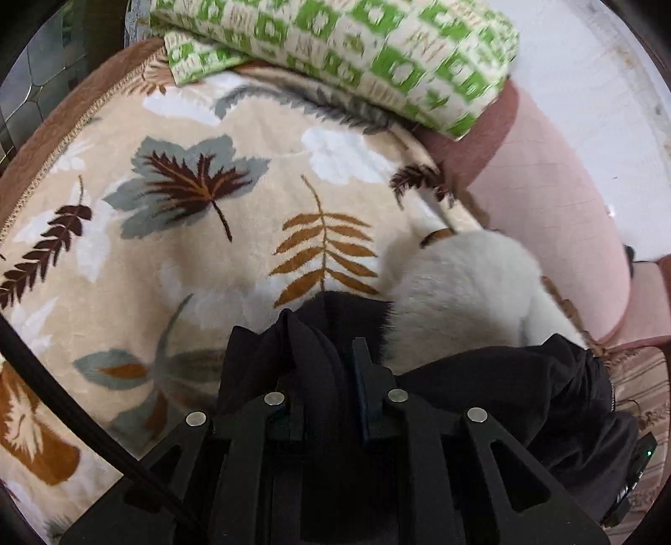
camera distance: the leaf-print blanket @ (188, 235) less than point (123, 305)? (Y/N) N.
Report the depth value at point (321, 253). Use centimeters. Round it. 22
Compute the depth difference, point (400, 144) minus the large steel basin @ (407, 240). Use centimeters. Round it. No large steel basin in this image.
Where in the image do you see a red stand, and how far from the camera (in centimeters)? Not found.
